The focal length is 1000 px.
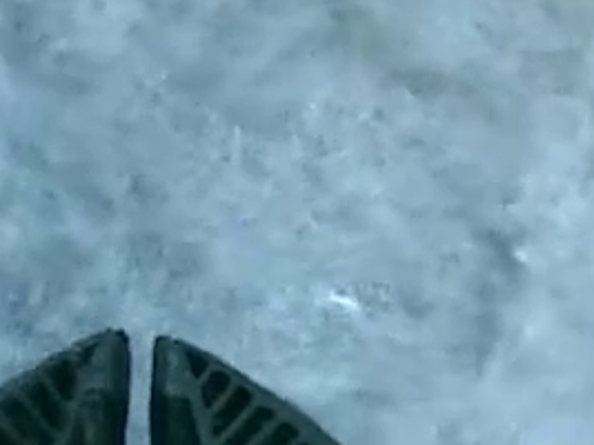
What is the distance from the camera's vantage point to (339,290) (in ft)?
0.49

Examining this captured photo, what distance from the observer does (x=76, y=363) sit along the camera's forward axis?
11.8cm

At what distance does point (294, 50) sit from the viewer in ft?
0.52

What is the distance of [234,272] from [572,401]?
0.05 meters

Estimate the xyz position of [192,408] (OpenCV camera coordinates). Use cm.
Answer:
(-1.2, 2.1, 11.2)

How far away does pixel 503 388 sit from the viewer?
152 millimetres

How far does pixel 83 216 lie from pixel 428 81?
2.31 inches

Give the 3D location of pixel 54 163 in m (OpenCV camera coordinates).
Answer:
(-0.036, -0.009, 0.145)

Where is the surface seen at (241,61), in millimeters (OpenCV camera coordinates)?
(-9, -25, 155)

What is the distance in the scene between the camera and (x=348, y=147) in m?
0.16

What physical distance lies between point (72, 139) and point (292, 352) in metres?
0.04

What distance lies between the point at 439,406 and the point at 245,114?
0.05m

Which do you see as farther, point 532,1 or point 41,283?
point 532,1

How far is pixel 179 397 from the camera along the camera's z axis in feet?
0.37

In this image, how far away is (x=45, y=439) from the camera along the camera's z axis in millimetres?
106

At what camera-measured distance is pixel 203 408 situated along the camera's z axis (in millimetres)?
112

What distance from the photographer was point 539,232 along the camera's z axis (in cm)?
15.9

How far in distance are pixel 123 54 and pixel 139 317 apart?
40 millimetres

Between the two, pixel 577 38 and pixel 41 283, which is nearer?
pixel 41 283
